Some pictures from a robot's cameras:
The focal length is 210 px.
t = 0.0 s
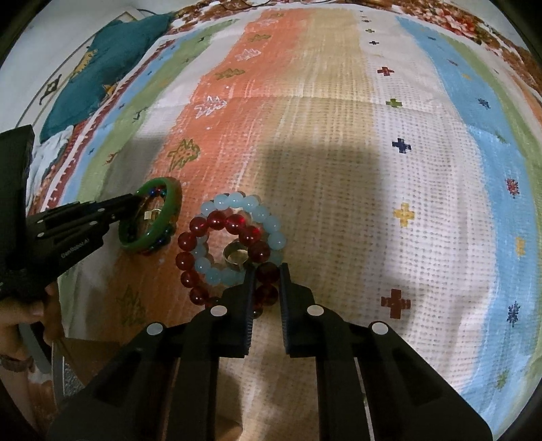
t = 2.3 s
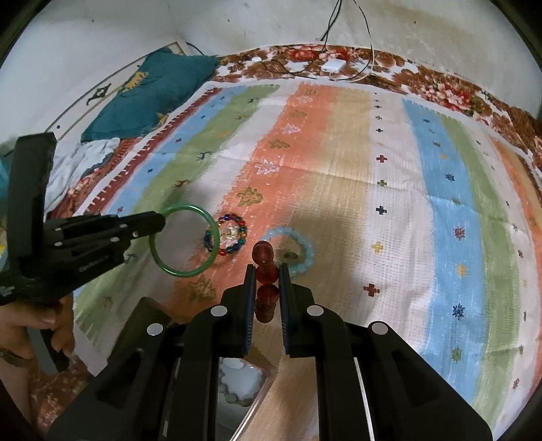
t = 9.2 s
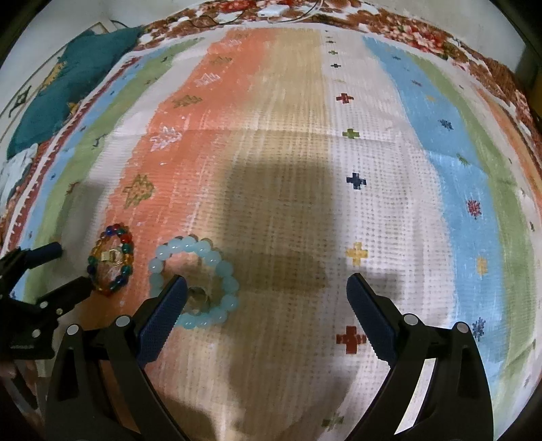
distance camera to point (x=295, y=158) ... 16.6 cm
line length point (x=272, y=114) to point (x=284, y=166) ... 7.1 cm
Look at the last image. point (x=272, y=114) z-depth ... 19.3 cm
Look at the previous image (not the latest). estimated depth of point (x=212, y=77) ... 71.2 cm
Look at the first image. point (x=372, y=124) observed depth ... 14.4 cm
